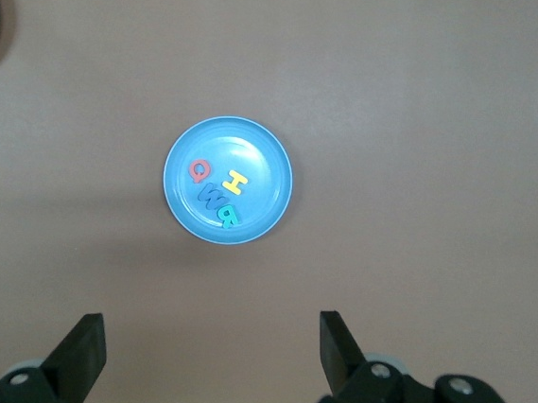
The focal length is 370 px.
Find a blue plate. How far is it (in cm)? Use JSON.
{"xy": [228, 170], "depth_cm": 57.9}
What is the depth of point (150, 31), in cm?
56.9
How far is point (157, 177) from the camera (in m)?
0.591
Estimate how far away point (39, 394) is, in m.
0.096
